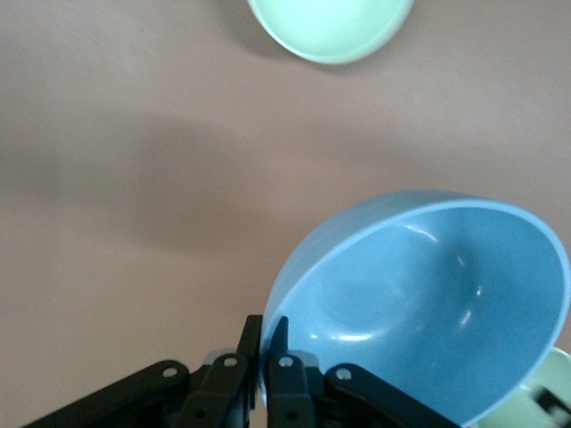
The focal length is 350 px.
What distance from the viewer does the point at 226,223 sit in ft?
1.252

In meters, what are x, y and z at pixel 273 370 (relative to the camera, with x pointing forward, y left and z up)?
(0.114, 0.005, -0.051)

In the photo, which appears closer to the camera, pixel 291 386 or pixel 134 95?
pixel 291 386

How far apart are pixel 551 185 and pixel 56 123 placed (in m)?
0.542

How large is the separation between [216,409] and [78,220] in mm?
345

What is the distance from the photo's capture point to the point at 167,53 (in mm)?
314

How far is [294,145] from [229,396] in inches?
11.55

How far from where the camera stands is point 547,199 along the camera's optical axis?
414 mm

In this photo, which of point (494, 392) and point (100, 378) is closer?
point (494, 392)

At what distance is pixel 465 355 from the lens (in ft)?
0.588

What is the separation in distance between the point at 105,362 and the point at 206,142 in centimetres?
31.0

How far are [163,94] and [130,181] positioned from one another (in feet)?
0.309

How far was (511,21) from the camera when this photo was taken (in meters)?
0.337

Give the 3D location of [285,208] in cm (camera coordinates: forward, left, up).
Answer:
(38.2, 0.3, 1.1)

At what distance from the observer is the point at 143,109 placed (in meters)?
0.329

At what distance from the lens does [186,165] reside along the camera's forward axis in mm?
354

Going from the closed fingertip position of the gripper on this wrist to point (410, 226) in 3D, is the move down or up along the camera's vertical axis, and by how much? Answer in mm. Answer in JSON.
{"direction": "up", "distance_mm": 58}

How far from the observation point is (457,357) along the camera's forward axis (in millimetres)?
181

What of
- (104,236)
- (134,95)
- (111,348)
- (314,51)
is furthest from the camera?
(111,348)

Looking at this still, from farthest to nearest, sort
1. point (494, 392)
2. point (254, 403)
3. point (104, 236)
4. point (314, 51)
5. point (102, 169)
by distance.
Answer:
1. point (104, 236)
2. point (102, 169)
3. point (314, 51)
4. point (494, 392)
5. point (254, 403)

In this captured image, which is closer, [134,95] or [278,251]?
[134,95]

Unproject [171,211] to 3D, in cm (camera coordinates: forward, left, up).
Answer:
(37.0, 12.5, 0.7)

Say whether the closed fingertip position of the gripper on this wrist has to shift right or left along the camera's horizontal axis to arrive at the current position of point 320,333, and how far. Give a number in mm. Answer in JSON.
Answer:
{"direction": "right", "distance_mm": 28}

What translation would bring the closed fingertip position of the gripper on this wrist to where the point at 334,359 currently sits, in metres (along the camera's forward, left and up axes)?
(0.026, -0.036, -0.016)

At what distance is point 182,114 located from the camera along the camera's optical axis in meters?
0.335

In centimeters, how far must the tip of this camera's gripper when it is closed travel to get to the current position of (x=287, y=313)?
2.0

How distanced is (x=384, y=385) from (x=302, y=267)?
0.152 ft
